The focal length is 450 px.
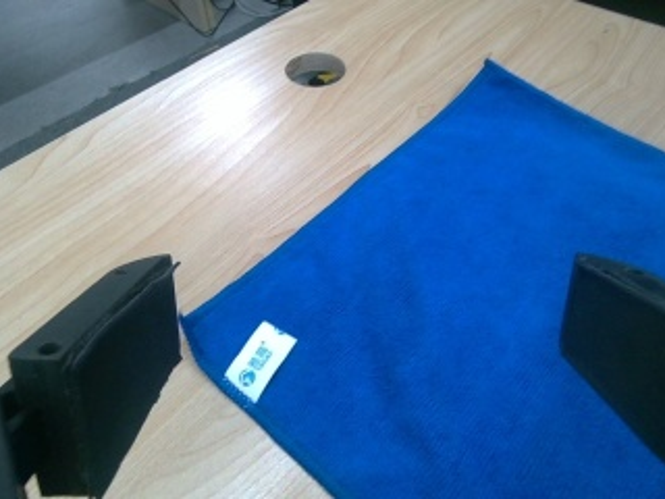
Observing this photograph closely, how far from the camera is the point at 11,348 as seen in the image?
0.724 feet

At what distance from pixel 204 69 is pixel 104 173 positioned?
0.13 meters

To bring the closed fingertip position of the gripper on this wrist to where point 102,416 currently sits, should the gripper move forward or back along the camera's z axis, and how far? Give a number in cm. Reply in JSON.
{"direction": "back", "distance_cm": 4.6}

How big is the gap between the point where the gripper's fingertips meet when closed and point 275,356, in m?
0.12

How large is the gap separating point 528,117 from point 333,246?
0.18 metres

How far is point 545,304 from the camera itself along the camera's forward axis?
0.24 meters

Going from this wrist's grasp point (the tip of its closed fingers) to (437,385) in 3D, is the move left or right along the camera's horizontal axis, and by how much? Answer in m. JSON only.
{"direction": "right", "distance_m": 0.041}

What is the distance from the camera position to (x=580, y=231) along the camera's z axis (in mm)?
266

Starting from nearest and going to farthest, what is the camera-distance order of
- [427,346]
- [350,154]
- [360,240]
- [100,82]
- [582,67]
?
[427,346] → [360,240] → [350,154] → [582,67] → [100,82]

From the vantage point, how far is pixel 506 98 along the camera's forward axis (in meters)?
0.34

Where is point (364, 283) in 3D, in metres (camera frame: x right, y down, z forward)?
(0.017, 0.018, 0.243)

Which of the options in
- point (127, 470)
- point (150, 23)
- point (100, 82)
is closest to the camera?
point (127, 470)

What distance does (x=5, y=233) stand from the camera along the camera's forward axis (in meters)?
0.26

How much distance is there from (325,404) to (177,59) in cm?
147.0

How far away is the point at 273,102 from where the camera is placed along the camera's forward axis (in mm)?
340

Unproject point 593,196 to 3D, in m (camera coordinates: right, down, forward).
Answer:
(0.162, -0.033, 0.283)

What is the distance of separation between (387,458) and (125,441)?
0.473 ft

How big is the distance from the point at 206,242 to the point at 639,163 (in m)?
0.28

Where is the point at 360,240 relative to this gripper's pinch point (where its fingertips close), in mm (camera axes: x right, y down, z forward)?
(9, -12, 149)

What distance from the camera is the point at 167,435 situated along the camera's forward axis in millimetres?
198

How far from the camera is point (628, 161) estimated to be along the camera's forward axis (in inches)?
11.86

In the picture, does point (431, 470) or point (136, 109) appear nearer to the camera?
point (431, 470)

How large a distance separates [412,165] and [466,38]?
0.572 ft

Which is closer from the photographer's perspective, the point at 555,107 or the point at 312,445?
the point at 312,445

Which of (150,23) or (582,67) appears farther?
(150,23)

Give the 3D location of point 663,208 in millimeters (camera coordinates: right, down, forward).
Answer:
(201, -25, 277)

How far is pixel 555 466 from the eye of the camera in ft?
0.62
